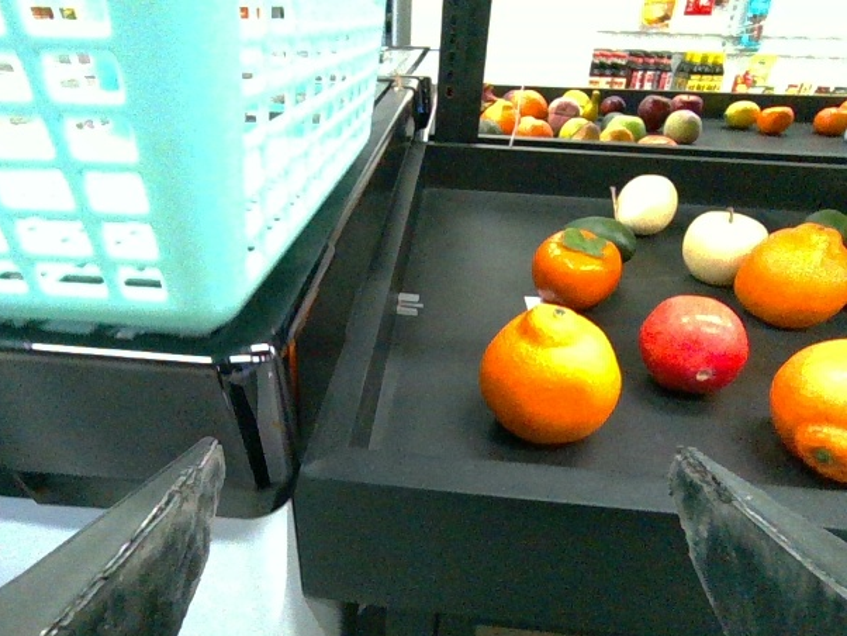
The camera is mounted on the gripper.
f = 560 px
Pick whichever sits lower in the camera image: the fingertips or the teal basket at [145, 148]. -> In the camera image, the fingertips appear lower than the teal basket at [145, 148].
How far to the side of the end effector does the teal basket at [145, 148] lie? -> Roughly 76 millimeters to the left for the teal basket at [145, 148].
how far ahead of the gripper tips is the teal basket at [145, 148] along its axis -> Approximately 79 millimeters.
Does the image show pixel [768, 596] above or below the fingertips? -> Pixel [768, 596] appears below the fingertips in the image.
